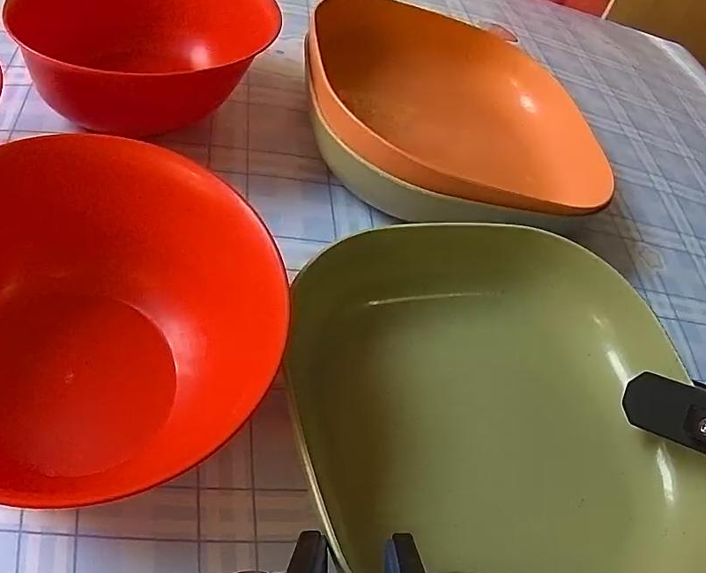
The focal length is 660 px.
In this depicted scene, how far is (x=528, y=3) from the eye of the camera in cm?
52.1

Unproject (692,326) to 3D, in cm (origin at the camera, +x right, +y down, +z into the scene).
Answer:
(16.9, 1.5, 29.9)

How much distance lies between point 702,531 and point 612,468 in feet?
0.131

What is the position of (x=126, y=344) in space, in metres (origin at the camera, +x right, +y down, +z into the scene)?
(-0.068, 0.016, 0.191)

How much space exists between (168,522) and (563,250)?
0.170 m

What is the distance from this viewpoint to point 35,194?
183mm

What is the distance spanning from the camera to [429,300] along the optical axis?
0.238m

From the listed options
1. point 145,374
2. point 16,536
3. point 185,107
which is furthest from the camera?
point 185,107

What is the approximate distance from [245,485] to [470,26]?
0.876 feet

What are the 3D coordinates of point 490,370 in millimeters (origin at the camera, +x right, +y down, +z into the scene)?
(47, 29, 224)

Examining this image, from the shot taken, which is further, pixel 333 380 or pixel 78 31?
pixel 78 31

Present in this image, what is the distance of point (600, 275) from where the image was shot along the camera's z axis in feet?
0.795

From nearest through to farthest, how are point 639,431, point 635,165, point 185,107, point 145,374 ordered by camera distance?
1. point 145,374
2. point 639,431
3. point 185,107
4. point 635,165

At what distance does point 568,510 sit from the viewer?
19.8 centimetres

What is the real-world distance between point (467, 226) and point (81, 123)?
0.155 m

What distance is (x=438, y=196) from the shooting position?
0.240 metres

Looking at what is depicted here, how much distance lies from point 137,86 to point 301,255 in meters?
0.088

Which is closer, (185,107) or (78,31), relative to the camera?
(185,107)

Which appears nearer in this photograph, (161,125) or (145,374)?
(145,374)

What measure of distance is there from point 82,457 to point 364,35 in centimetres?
24.5

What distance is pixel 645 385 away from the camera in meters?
0.205

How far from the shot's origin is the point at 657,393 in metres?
0.201

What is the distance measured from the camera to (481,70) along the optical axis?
345 mm
